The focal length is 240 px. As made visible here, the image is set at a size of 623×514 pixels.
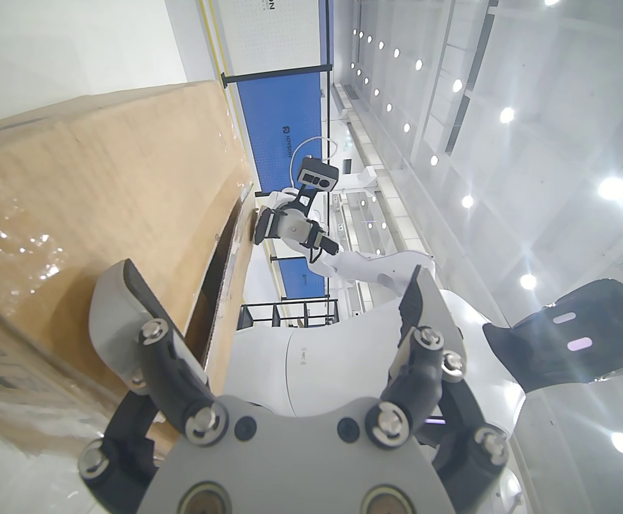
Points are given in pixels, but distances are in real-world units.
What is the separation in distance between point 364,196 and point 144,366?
261.18 inches

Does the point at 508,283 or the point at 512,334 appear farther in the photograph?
the point at 508,283

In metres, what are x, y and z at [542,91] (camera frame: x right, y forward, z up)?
(3.266, 3.231, 2.336)

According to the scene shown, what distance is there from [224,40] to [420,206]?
480.3 centimetres

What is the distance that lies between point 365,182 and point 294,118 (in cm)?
382.5

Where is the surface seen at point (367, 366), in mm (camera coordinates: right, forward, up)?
(113, 482, -220)

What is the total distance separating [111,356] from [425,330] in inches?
4.28

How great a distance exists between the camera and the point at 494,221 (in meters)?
4.086

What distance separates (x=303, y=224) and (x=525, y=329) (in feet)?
1.621

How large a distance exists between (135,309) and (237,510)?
0.068 m

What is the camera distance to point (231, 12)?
199.2 cm

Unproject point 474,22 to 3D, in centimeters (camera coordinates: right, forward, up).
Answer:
(268.8, 370.6, 382.8)

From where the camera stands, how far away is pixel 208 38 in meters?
2.105

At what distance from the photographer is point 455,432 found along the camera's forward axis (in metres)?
0.072

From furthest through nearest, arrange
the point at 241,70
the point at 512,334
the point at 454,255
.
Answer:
the point at 454,255 → the point at 241,70 → the point at 512,334

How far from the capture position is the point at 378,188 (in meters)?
6.231

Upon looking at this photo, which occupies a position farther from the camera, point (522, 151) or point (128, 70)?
point (522, 151)

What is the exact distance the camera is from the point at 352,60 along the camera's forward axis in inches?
236.66

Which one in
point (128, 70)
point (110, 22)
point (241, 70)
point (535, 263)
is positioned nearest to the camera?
point (110, 22)

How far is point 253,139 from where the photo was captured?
287.5cm

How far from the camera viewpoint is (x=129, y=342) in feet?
0.254

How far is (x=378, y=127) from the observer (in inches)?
253.67

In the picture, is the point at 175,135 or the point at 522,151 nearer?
the point at 175,135
